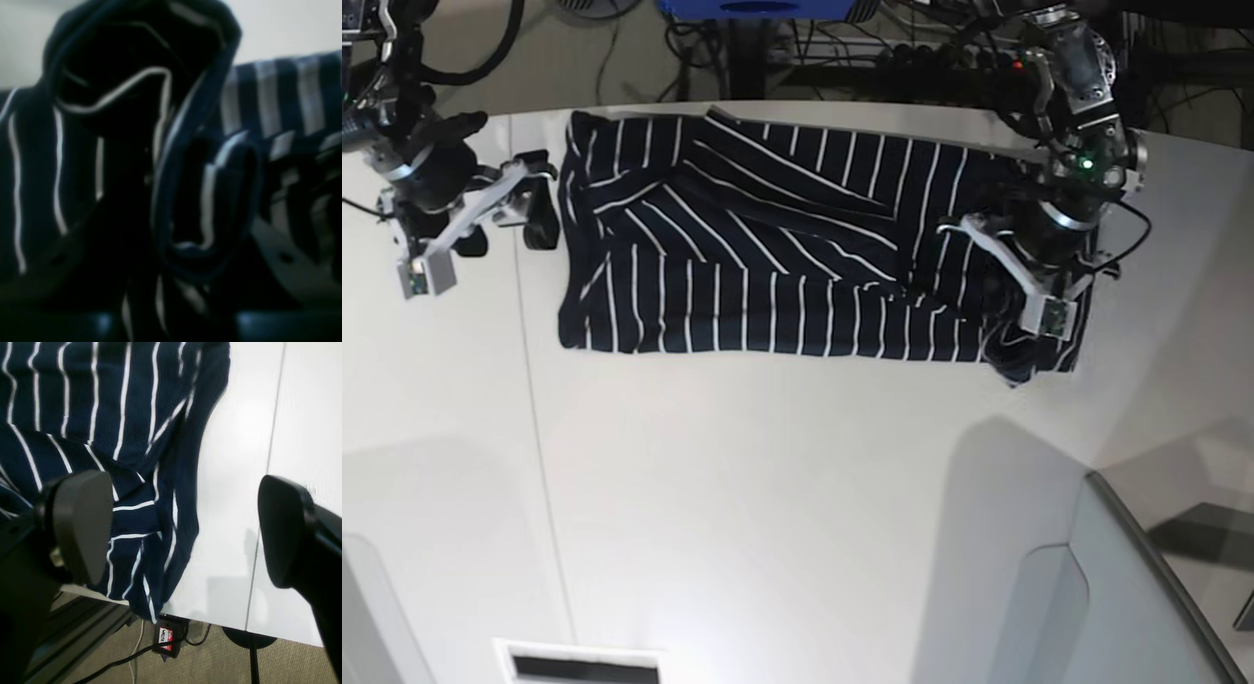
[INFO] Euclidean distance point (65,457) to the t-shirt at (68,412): 1.7 in.
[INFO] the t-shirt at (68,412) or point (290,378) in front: Point (290,378).
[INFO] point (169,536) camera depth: 8.8 in.
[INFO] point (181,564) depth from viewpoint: 8.8 in.
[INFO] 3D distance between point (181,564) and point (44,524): 6.4 in.
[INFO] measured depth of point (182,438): 8.8 in.
